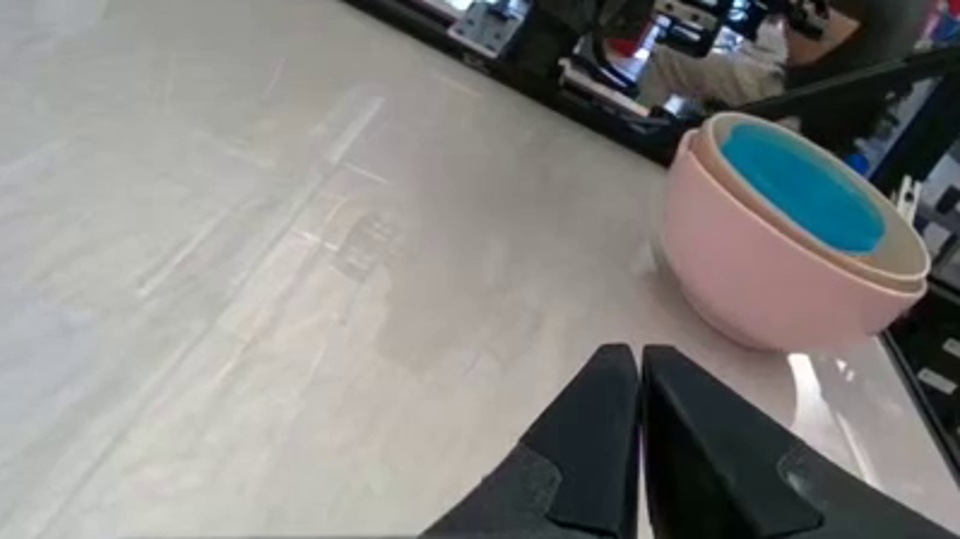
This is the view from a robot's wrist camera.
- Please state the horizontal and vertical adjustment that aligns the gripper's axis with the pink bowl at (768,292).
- 112 millimetres to the right / 131 millimetres down
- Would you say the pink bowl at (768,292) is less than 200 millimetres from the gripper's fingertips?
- no
